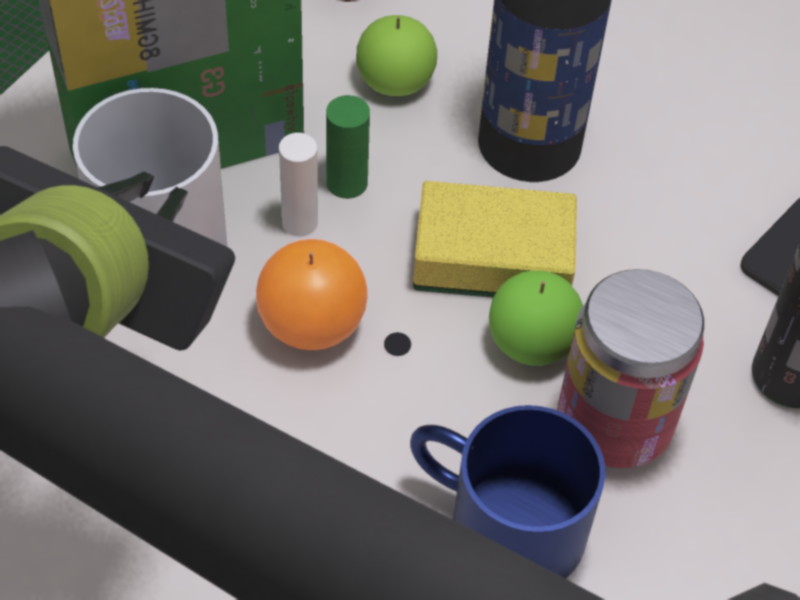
Relative to the camera, the jar at x=633, y=364 sits at a depth of 0.87 meters.
Looking through the camera, pixel x=618, y=571 is about 0.92 meters away.
The distance between the camera and the mug at x=523, y=481 comes out to 0.95 meters.
The cylinder at x=299, y=184 appears at a camera distance of 1.02 meters.
Along the camera's viewing axis, the coin at x=397, y=344 is 1.01 meters out.
Behind pixel x=304, y=481, at a greater camera distance, sits pixel x=770, y=151, by 0.66 meters.
The actual distance between the mug at x=523, y=481 and the coin at x=397, y=344 is close to 0.13 meters.
Measured from the camera, pixel x=584, y=351 is 0.90 meters away.
